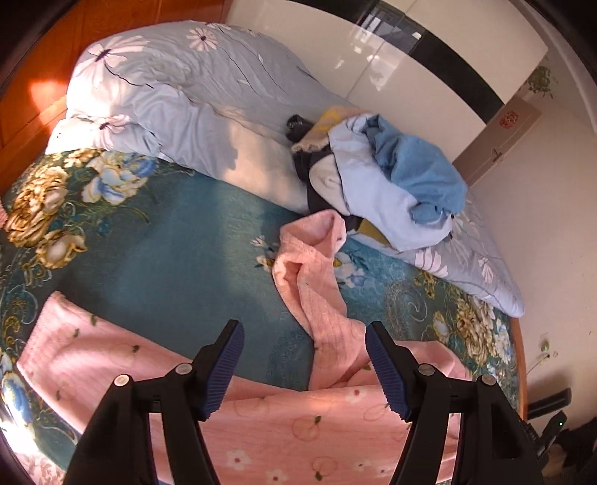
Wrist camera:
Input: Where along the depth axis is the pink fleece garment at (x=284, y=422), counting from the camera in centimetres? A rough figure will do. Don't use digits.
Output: twenty-four centimetres
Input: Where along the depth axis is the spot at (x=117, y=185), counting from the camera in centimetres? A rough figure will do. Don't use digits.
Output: thirty-four centimetres
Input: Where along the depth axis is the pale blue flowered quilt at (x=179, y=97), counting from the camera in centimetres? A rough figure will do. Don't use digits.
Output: thirty-two centimetres
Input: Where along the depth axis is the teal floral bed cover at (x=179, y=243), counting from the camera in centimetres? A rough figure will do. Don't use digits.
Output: thirty-five centimetres
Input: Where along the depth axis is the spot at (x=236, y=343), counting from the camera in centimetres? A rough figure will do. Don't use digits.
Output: ten centimetres
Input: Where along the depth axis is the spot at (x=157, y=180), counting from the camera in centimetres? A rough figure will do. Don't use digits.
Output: thirty-nine centimetres
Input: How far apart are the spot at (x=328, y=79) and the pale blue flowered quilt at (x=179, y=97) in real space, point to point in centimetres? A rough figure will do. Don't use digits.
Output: one hundred thirty centimetres
